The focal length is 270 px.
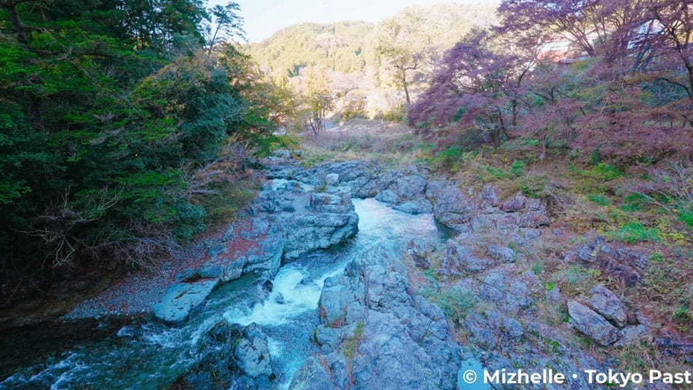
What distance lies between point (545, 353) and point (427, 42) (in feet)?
113

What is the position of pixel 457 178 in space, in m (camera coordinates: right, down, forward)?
(6.58, -0.99, 16.23)

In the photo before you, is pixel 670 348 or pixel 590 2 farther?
pixel 590 2

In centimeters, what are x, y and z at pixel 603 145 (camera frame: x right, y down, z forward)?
(934, -181, 993)

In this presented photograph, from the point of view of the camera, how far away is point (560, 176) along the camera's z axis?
11.5m

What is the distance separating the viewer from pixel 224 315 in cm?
795

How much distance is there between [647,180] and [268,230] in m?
13.7

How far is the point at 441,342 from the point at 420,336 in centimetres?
46

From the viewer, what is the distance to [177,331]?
24.0 feet

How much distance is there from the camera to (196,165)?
1089 centimetres

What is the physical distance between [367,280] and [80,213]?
7.53m

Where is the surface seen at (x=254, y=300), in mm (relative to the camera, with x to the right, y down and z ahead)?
(-2848, 3282, 8579)

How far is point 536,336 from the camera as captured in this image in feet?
19.5

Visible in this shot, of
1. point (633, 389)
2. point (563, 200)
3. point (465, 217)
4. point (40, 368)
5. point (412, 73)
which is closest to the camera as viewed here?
point (633, 389)

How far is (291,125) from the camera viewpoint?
22.0m

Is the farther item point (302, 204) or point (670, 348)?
point (302, 204)

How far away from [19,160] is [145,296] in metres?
4.63

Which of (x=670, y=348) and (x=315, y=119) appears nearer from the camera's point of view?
(x=670, y=348)

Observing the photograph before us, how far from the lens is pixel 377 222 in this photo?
48.4ft

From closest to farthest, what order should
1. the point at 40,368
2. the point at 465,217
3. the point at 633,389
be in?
1. the point at 633,389
2. the point at 40,368
3. the point at 465,217

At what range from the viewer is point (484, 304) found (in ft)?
22.7

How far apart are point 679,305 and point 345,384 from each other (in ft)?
21.6

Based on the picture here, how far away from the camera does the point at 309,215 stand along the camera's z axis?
13.3 m
